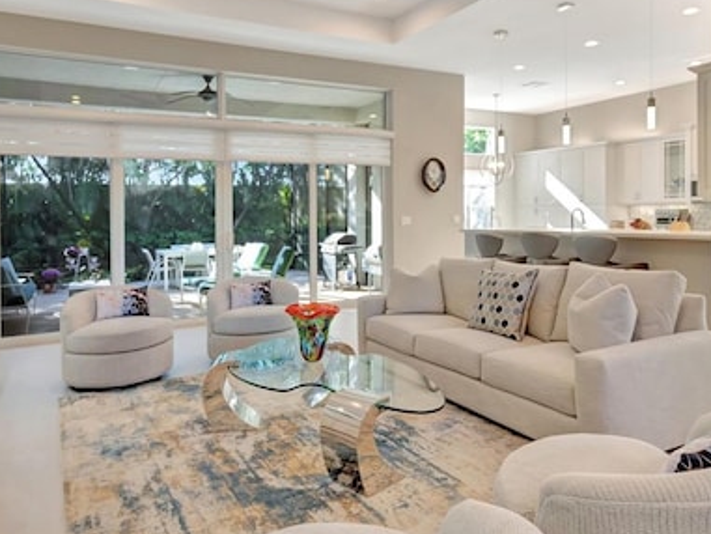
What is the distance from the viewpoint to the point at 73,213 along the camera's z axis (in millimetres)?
5544

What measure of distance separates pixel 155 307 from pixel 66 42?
116 inches

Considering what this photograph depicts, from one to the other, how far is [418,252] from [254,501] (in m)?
5.46

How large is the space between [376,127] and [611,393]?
17.8 ft

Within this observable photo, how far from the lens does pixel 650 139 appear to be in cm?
887

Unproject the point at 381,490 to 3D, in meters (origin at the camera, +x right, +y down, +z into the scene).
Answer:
(0.11, 0.95, 2.47)

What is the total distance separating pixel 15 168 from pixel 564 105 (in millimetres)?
8872

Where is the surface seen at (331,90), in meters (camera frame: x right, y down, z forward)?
(-0.31, -2.28, 6.91)

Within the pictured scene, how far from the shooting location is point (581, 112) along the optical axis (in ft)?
33.1

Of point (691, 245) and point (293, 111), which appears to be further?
point (293, 111)

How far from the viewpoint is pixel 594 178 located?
9.58 meters

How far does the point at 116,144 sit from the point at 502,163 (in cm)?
456

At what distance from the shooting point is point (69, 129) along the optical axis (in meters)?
5.37

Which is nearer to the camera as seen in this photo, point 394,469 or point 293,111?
point 394,469

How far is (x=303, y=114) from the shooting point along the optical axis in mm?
6754

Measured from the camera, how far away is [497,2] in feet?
16.2

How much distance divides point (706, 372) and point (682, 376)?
178 millimetres

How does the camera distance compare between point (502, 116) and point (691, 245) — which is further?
point (502, 116)

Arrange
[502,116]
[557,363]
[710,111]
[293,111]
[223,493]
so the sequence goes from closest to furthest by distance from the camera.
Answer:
[223,493], [557,363], [710,111], [293,111], [502,116]

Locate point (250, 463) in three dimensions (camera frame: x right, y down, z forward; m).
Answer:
(-0.50, 0.93, 2.73)

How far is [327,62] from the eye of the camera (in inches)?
262

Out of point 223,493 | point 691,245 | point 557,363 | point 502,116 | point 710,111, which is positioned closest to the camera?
point 223,493

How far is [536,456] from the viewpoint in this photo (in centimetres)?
181
